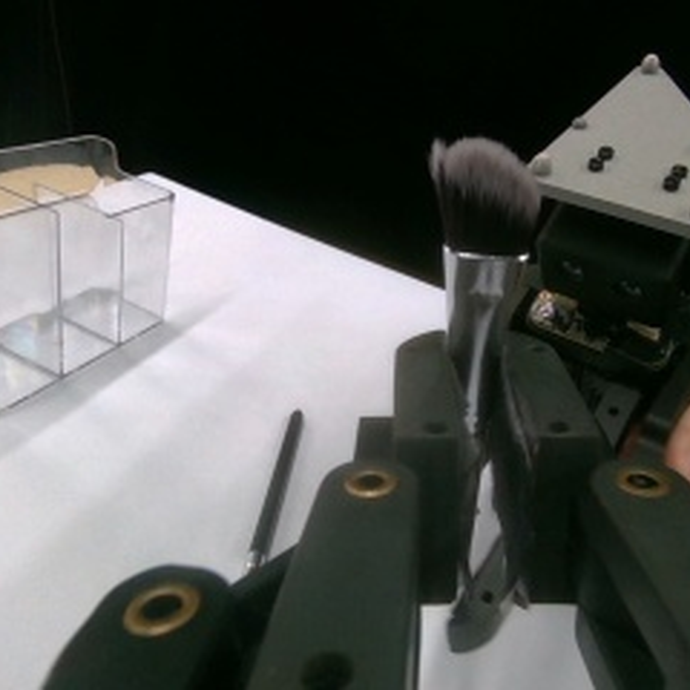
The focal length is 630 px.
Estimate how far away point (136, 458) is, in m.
0.296
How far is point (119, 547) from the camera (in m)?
0.254
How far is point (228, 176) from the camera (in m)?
0.942
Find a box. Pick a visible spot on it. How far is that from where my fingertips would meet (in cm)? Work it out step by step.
Where the fingertips would meet: pixel (465, 387), depth: about 11.4 cm
Box: pixel (18, 234), depth: about 26.3 cm
Ahead = object depth - fingertip depth = 26.3 - 11.4 = 14.9 cm
Right of the fingertips: about -17.6 cm
Down from the fingertips: about -5.5 cm
Straight-line distance = sqrt(ahead^2 + right^2 + down^2) = sqrt(14.9^2 + (-17.6)^2 + (-5.5)^2) = 23.7 cm
